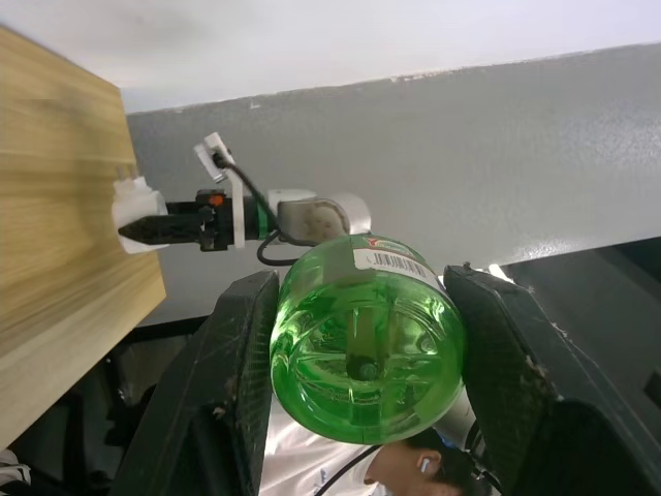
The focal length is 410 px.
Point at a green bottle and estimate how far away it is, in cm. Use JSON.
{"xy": [368, 336], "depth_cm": 8.3}
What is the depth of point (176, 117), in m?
0.677
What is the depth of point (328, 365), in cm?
8.6
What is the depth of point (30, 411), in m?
0.279
